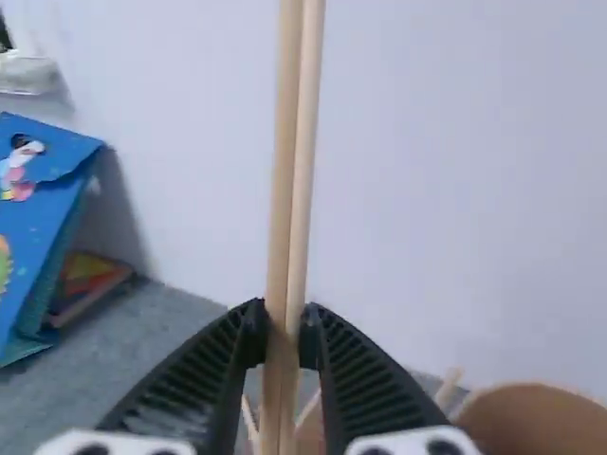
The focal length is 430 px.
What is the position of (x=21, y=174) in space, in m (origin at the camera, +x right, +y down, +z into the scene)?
(-0.314, -0.058, 0.462)

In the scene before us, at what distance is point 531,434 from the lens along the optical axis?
0.611 ft

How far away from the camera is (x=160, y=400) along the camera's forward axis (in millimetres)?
84

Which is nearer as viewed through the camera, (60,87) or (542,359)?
(542,359)

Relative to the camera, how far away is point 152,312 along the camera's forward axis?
517mm

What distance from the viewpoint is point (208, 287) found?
52.8 centimetres

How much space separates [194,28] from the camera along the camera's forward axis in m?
0.35

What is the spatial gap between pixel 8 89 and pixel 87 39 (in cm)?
10.9

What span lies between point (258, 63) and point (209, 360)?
296 mm

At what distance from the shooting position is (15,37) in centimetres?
44.5

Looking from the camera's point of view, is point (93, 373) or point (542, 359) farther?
point (93, 373)

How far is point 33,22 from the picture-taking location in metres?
0.42

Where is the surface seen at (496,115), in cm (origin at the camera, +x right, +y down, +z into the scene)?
(12.4, -7.6, 28.8)

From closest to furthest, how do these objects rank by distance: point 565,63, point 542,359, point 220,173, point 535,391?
point 535,391 < point 565,63 < point 542,359 < point 220,173

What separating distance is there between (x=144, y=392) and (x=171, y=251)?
18.21 inches

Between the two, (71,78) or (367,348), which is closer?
(367,348)

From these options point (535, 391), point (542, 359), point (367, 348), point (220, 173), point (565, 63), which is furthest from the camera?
point (220, 173)

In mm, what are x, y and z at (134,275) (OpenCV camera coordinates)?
(-241, 64, 579)

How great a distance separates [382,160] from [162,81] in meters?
0.22

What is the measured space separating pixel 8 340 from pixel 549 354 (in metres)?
0.52

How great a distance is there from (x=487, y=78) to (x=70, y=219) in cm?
41.8

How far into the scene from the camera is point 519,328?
1.187 ft

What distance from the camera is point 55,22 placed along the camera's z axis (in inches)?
16.24
